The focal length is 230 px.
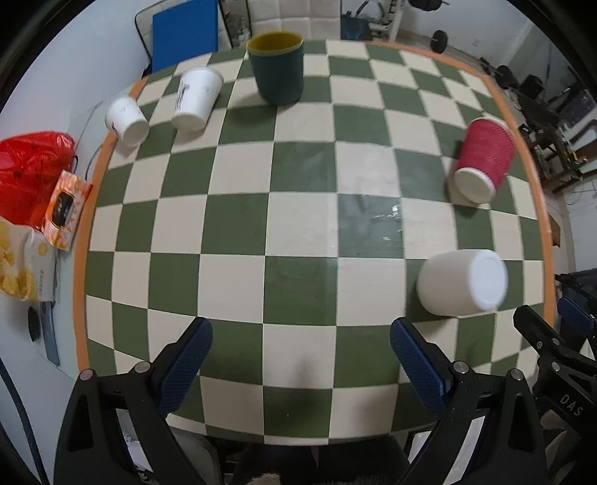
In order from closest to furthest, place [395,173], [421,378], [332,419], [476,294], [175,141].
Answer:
[421,378] → [476,294] → [332,419] → [395,173] → [175,141]

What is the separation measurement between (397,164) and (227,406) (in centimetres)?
37.0

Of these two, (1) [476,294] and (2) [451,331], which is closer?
(1) [476,294]

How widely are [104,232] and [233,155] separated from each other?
0.242m

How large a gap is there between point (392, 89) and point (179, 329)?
1.550ft

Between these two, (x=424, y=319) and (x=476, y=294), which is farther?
(x=424, y=319)

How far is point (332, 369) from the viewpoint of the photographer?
8.95 inches

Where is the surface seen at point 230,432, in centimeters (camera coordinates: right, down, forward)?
(-8.8, 22.7, 21.6)

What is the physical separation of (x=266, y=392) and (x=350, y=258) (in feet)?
0.588

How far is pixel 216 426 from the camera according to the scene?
217mm

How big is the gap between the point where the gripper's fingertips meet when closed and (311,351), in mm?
124

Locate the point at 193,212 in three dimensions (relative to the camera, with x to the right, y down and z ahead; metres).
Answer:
(-0.132, -0.050, 0.261)

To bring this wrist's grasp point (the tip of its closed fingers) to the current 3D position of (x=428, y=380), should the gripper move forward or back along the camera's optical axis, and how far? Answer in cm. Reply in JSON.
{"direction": "back", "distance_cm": 6.2}

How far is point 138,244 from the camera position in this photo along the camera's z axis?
0.258m

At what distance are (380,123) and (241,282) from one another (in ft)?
0.917

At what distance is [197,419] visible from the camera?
219 mm

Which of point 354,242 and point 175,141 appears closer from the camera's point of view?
point 354,242

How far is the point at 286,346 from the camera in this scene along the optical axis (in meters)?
0.233

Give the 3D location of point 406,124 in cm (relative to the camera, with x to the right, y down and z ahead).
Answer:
(15.6, -18.9, 27.2)

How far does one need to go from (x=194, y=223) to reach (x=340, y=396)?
0.267 meters

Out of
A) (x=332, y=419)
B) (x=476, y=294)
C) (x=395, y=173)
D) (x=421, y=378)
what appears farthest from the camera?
(x=395, y=173)

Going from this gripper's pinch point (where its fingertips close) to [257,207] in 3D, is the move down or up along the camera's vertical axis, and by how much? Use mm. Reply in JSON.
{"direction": "up", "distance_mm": 87}

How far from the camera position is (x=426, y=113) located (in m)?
0.276

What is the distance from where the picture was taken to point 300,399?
0.730 ft

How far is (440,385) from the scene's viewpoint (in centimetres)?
6.1

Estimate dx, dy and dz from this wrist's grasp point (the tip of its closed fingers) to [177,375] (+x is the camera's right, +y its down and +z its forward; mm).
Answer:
(-49, 14, -58)

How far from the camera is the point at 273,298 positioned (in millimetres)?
242
